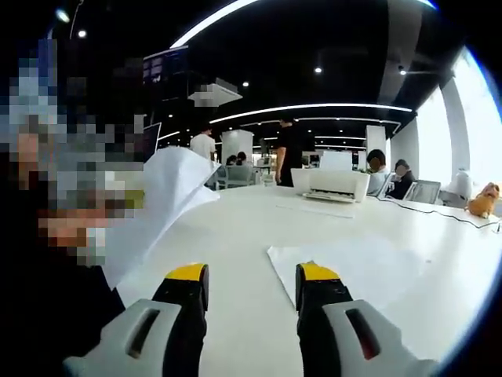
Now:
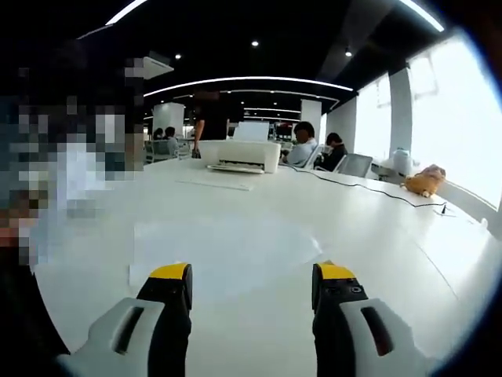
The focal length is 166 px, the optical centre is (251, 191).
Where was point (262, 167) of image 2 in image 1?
[352, 197]
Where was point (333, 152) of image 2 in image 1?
[402, 180]
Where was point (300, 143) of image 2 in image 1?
[373, 172]
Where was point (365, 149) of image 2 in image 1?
[429, 174]
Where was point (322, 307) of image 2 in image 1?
on the gripper
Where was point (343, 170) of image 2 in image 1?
[415, 197]
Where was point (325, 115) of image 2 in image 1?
[388, 140]
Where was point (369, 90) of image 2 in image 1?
[426, 109]
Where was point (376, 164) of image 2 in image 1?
[441, 189]
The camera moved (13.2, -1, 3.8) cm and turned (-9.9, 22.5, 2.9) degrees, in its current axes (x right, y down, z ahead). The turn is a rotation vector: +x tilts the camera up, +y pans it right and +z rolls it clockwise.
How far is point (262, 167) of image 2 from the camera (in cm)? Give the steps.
Match in image 1: (352, 197)
Lens distortion: too large to triangulate
Depth ≈ 84.0 cm
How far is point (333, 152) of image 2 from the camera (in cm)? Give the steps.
Match in image 1: (402, 180)
Lens distortion: too large to triangulate
Depth ≈ 229.9 cm
